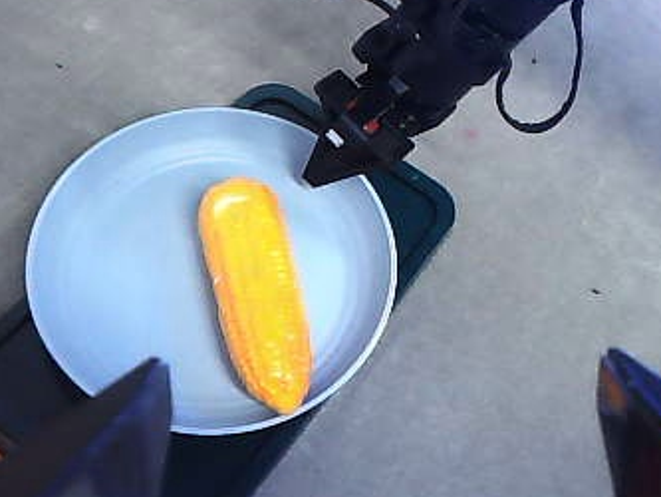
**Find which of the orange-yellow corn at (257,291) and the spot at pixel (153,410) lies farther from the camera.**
orange-yellow corn at (257,291)

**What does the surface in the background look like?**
It is a plain grey surface with a few small dark specks.

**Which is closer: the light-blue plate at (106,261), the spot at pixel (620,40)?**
light-blue plate at (106,261)

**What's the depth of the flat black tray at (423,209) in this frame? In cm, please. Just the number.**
57.8

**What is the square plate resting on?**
The plate is round, and it rests on something dark and flat.

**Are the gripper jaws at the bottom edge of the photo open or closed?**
Wide open

